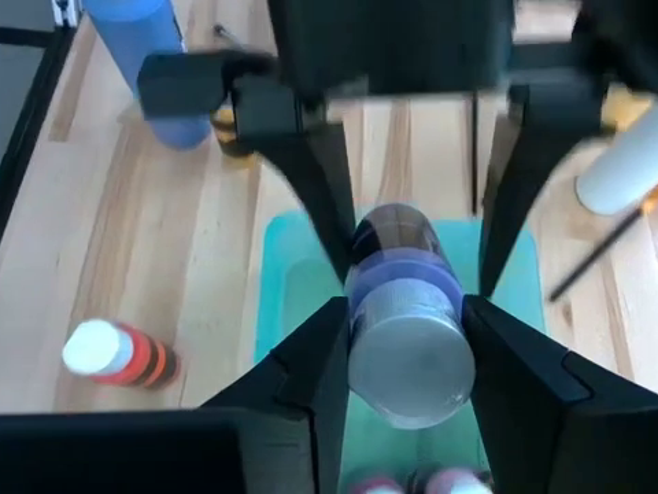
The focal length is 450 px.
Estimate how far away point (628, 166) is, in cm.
34.6
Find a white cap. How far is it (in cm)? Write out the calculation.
Position in the image: (98, 349)
Endpoints: (97, 320), (97, 375)
Size in the image = 375 − 320 = 55 px
True size ≈ 2.7 cm
Distance from the camera = focal length × true size ÷ size in the image = 450 × 2.7 ÷ 55 = 22.1 cm
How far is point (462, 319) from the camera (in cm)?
10.3
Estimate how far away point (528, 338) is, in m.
0.082
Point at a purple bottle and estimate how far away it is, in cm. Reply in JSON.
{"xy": [135, 22], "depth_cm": 26.3}
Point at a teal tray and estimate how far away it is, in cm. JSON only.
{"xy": [384, 450], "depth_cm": 31.1}
